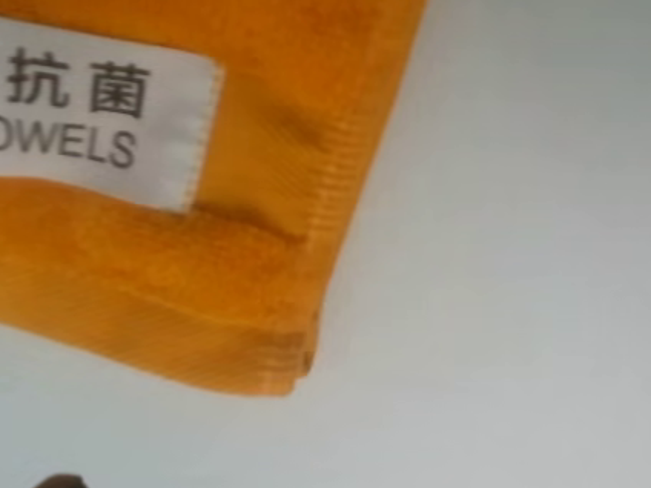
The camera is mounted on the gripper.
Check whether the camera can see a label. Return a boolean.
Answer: true
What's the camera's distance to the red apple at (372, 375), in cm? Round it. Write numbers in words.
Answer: not in view
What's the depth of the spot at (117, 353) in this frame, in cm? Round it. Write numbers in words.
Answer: eighteen centimetres
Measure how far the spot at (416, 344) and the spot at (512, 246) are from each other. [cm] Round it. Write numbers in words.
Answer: three centimetres
